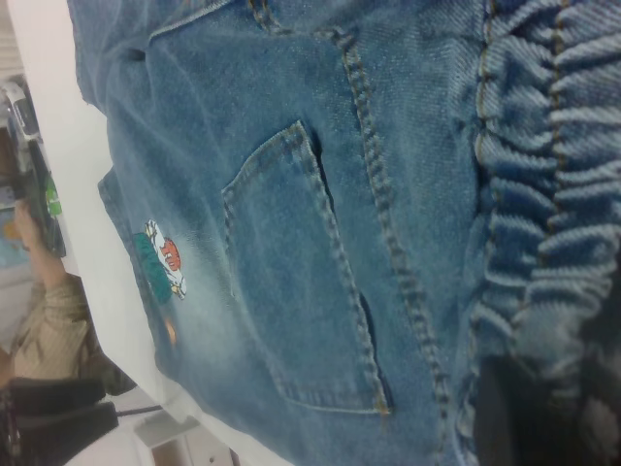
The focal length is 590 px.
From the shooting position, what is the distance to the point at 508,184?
0.460ft

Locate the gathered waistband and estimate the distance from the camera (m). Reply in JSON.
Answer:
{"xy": [554, 194], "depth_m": 0.131}

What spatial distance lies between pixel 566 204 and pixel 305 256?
0.14 meters

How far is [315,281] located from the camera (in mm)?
249

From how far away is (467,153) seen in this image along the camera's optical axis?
0.15m

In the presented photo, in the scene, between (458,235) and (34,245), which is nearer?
(458,235)

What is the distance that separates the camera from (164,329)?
0.50m

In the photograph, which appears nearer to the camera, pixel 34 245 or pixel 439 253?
pixel 439 253

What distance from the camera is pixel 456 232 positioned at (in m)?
0.16

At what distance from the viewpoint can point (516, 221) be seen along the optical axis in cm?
13.9

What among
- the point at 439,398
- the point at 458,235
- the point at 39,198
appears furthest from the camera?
the point at 39,198

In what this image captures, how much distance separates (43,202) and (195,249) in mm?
1755

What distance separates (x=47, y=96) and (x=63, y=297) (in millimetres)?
1357

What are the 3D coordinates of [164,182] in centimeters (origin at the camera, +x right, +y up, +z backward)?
(-8.5, 3.4, -35.9)

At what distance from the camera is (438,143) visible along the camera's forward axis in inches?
6.29

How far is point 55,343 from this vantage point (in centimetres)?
196.3

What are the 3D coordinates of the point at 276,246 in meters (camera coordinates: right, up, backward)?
(-0.014, -0.004, -0.271)

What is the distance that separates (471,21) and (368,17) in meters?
0.04
